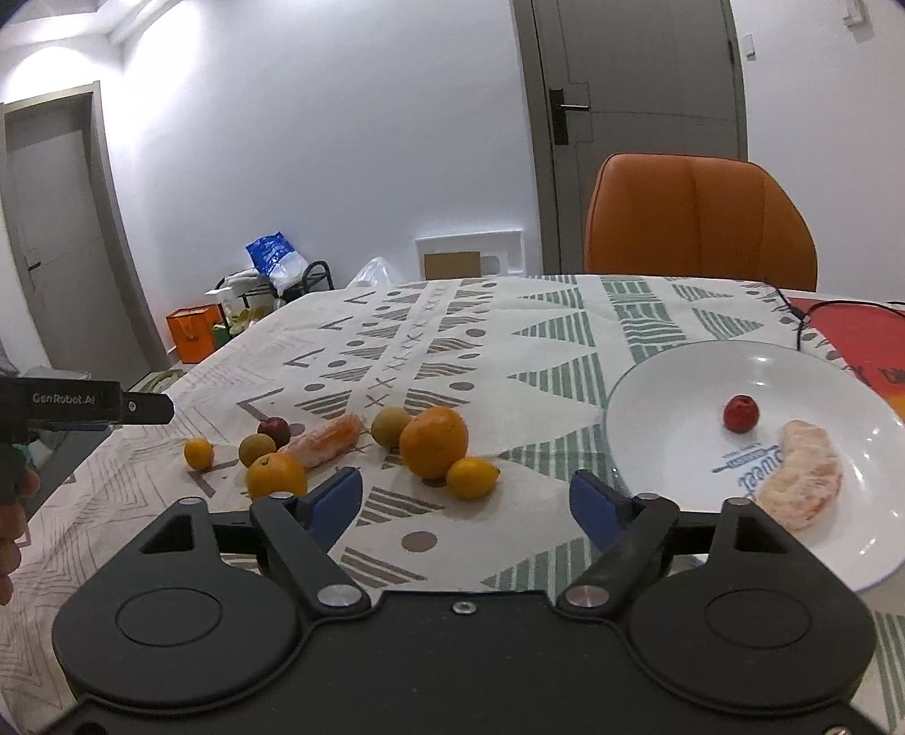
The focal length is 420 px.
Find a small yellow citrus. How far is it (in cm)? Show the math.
Location: (473, 476)
Edges: (447, 472), (496, 486)
Span in pixels = √((496 - 447)² + (486 - 472)²) = 51 px
Actual span ≈ 2.8 cm
Depth = focal length · actual span / span in pixels = 420 · 2.8 / 51 = 23.1 cm
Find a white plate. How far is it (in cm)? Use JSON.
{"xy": [679, 396], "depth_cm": 24.7}
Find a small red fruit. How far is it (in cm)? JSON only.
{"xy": [740, 413], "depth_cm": 22.1}
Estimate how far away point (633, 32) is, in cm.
111.5
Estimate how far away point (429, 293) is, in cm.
52.7
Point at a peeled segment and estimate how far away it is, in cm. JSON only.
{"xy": [806, 482], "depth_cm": 16.0}
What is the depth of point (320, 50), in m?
1.37
